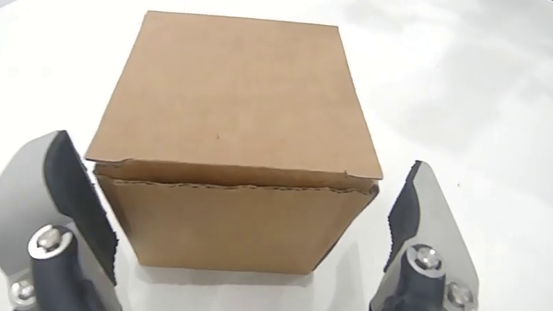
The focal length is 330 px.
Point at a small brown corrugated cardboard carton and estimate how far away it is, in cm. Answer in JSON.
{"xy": [232, 150], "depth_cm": 9.5}
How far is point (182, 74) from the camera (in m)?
0.114
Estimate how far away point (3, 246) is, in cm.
7.8
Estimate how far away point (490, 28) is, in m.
0.300
